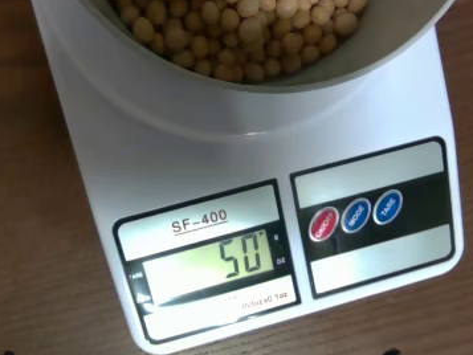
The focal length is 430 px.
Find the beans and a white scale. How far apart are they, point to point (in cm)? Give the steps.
Beans: at (245, 29), depth: about 13.4 cm
White scale: at (114, 170), depth: about 16.5 cm
Gap in the image plane: about 6.2 cm
Depth gap = 16.5 - 13.4 = 3.1 cm
Total distance = sqrt(gap in the image plane^2 + depth gap^2) = sqrt(6.2^2 + 3.1^2) = 6.9 cm
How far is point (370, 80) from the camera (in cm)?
17.2
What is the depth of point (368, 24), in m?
0.135
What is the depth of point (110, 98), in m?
0.151
